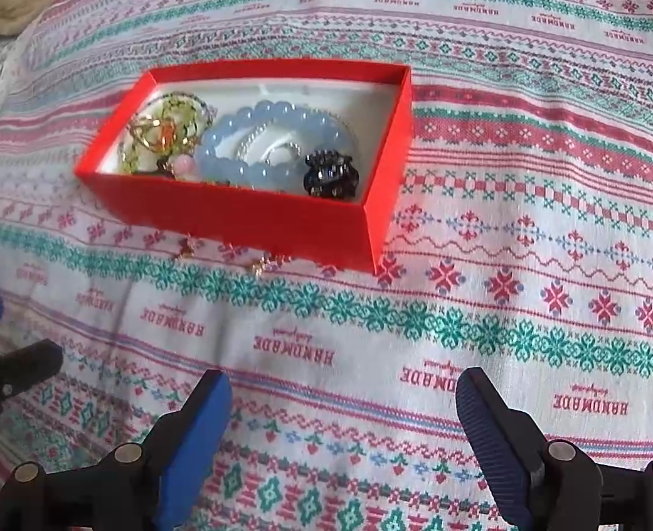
How far from the camera would you say the point at (172,173) is, in inches? Roughly is fine. Tell me briefly.
Answer: The point at (172,173) appears at a camera distance of 8 in.
How far from the camera would you say the point at (53,95) is, in inches? Roughly is fine. Tell me briefly.
Answer: The point at (53,95) appears at a camera distance of 13 in.
How far from the camera would you say the point at (223,18) is, in inches? Roughly is fine. Tell me briefly.
Answer: The point at (223,18) appears at a camera distance of 13 in.
How far from the camera would you say the point at (458,486) is, in inches? Roughly is fine. Tell me briefly.
Answer: The point at (458,486) appears at a camera distance of 5 in.
